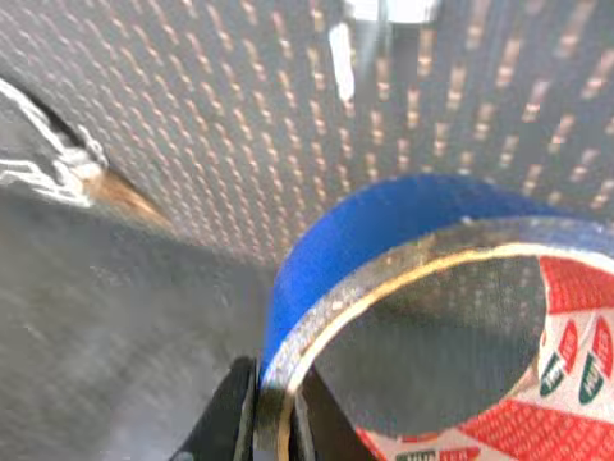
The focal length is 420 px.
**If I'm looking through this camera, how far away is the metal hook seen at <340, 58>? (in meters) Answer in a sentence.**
Seen from the camera, the metal hook seen at <340, 58> lies at a depth of 0.153 m.

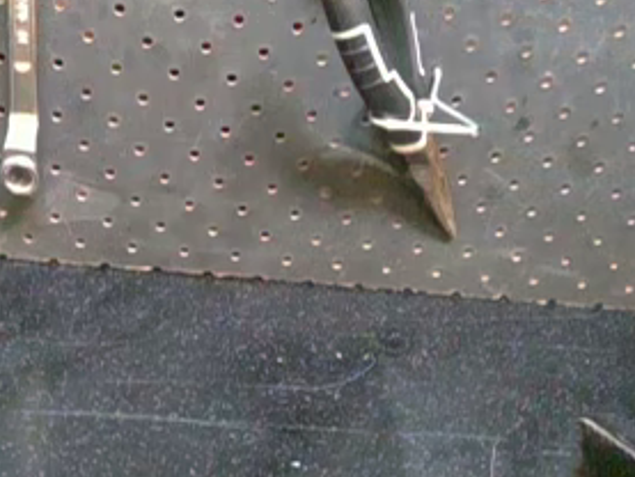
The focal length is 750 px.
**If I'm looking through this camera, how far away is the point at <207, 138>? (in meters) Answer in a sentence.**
Seen from the camera, the point at <207, 138> lies at a depth of 0.341 m.

